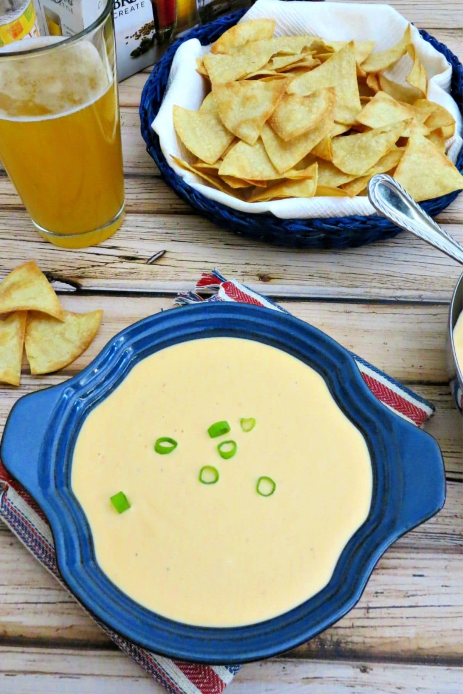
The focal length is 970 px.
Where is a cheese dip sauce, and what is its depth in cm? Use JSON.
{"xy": [228, 514], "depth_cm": 54.3}
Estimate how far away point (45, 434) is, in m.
0.552
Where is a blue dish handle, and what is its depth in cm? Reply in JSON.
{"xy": [418, 475], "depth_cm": 53.6}
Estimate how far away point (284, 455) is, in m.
0.561
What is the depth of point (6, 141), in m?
0.633
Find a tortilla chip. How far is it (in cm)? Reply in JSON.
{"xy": [336, 79], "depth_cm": 73.4}
